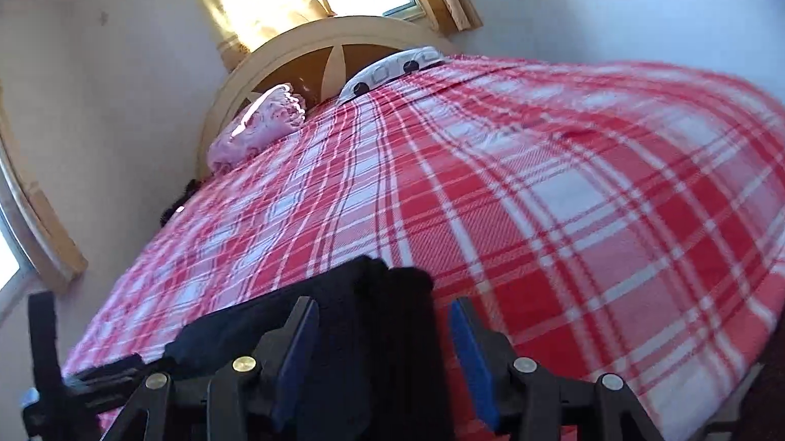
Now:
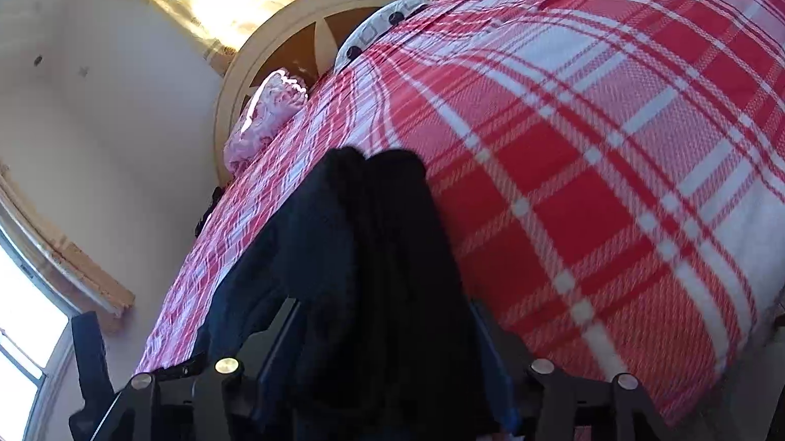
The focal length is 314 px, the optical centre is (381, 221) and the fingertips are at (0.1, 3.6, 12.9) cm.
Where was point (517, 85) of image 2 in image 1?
[527, 226]
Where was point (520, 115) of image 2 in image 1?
[523, 258]
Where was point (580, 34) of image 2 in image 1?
[593, 189]
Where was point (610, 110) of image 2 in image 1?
[598, 275]
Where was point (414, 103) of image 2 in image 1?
[425, 199]
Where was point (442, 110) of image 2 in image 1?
[454, 223]
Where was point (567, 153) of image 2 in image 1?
[554, 306]
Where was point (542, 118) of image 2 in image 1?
[541, 267]
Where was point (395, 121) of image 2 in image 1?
[404, 213]
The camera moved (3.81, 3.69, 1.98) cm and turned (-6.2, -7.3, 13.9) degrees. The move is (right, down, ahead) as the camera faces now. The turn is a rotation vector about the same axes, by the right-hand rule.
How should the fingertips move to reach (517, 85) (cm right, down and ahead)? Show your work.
Match in image 1: (527, 226)
Lens distortion: too large to triangulate
Estimated depth ≈ 16.5 cm
Right of the camera ≈ 8.3 cm
Down from the camera ≈ -8.3 cm
Offset = (right, down, depth) - fingertips = (8.3, -8.3, 16.5) - (0.1, 3.6, 12.9) = (8.2, -11.9, 3.6) cm
If I closed now, would that point be between the fingertips? no
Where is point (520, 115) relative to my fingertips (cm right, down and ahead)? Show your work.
Match in image 1: (523, 258)
Lens distortion: too large to triangulate
Estimated depth ≈ 15.4 cm
Right of the camera ≈ 7.6 cm
Down from the camera ≈ -5.8 cm
Offset = (right, down, depth) - fingertips = (7.6, -5.8, 15.4) - (0.1, 3.6, 12.9) = (7.5, -9.4, 2.5) cm
If I closed now, would that point be between the fingertips? no
